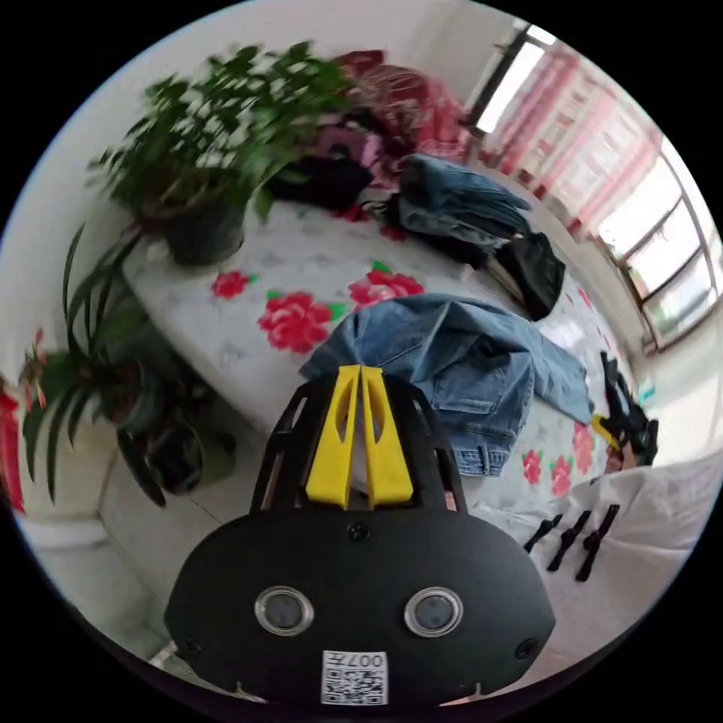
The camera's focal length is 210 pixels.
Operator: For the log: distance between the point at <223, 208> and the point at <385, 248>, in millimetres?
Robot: 395
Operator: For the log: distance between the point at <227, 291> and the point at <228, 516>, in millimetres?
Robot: 1165
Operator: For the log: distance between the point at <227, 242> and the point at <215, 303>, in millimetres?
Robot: 124
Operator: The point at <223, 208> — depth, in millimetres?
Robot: 248
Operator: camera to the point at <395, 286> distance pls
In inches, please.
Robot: 18.0
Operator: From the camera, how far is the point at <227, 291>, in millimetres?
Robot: 352
